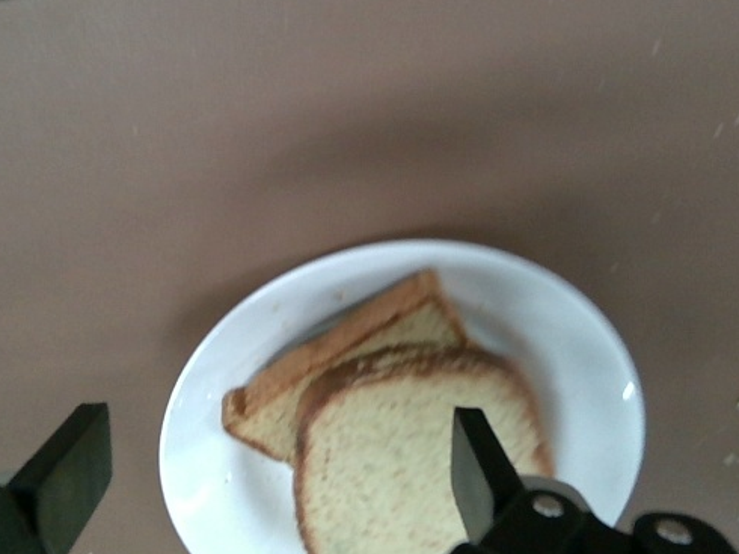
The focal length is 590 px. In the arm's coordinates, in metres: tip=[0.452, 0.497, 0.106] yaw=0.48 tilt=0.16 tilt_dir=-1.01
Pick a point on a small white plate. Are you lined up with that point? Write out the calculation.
Small white plate: at (225, 492)
Going straight down, the gripper lands at: (294, 299)
Error right in the image ≈ -0.035 m
Error up in the image ≈ -0.100 m
Image right, in the arm's axes = (cos(yaw), sin(yaw)) = (cos(0.48), sin(0.48)) = (0.887, 0.462)
Image up, in the arm's axes = (-sin(yaw), cos(yaw)) = (-0.462, 0.887)
Move = error right × image right + error up × image up = -0.035 × (0.887, 0.462) + (-0.100) × (-0.462, 0.887) = (0.015, -0.105) m
Target = tip + move = (0.452, 0.497) + (0.015, -0.105) = (0.467, 0.392) m
Length of the move = √(0.015² + (-0.105)²) = 0.106 m
Lined up (within 0.02 m)? 0.106 ≥ 0.02, so no
